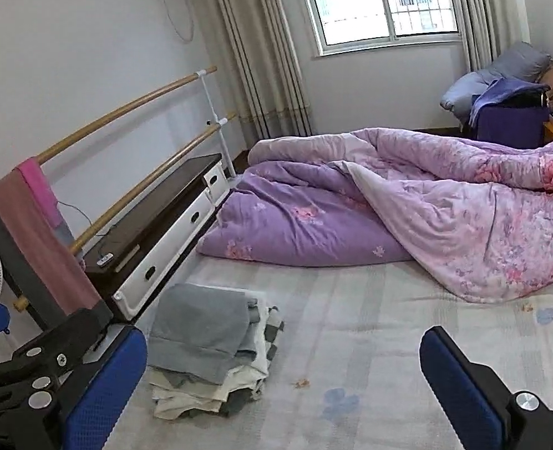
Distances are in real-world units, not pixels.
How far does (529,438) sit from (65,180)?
2.260 meters

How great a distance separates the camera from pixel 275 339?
91.0 centimetres

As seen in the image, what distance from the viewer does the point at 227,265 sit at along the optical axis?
125.5cm

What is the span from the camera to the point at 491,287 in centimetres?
78.4

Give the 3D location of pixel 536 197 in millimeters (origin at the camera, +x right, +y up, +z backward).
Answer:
(804, 89, -833)

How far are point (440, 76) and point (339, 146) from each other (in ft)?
6.478

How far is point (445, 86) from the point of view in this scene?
8.878 ft

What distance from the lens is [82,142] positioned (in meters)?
1.928

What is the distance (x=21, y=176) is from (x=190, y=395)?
4.112 feet

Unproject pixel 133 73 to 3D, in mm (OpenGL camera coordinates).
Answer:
(-1127, 1195, -2336)

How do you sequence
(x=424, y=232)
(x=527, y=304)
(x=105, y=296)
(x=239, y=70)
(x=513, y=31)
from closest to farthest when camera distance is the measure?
(x=527, y=304) → (x=424, y=232) → (x=105, y=296) → (x=513, y=31) → (x=239, y=70)

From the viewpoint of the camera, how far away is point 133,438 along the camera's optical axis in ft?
2.311

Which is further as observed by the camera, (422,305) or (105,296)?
(105,296)

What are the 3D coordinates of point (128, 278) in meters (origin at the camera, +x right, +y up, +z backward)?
(-0.841, -0.300, -1.793)

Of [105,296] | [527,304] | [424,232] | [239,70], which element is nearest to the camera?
[527,304]

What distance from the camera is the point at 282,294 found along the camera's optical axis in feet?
3.486

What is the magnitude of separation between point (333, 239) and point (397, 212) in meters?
0.230

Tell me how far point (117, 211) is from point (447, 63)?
9.664ft

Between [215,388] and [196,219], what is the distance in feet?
6.011

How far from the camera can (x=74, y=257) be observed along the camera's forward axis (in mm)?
1462

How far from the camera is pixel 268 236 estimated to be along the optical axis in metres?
1.213

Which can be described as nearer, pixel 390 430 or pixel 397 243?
pixel 390 430

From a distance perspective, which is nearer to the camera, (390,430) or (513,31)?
(390,430)
